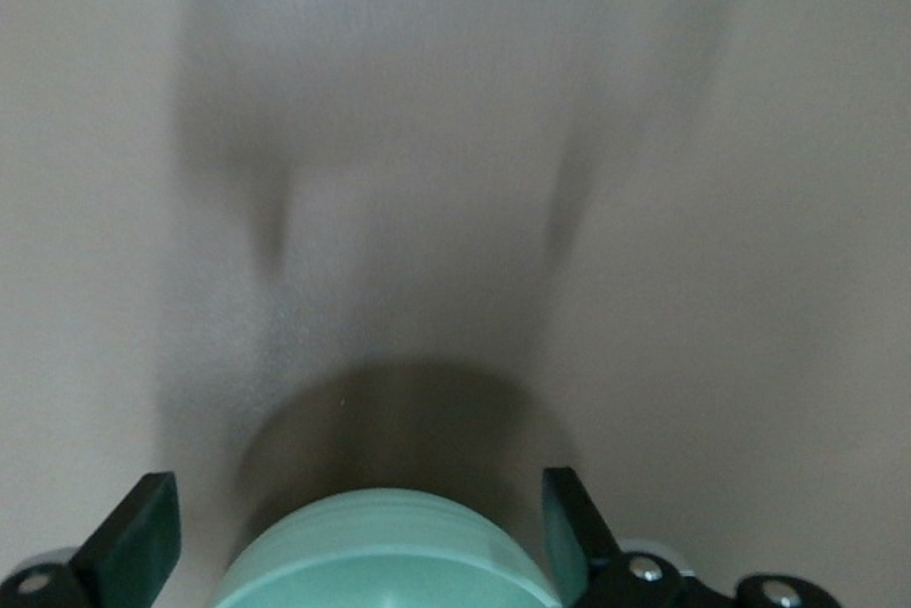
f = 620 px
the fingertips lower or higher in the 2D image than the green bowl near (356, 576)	higher
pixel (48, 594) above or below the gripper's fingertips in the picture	below
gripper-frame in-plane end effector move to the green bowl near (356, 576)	0.6 centimeters to the left, 6.6 centimeters down
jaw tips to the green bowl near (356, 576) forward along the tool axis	5.5 centimeters
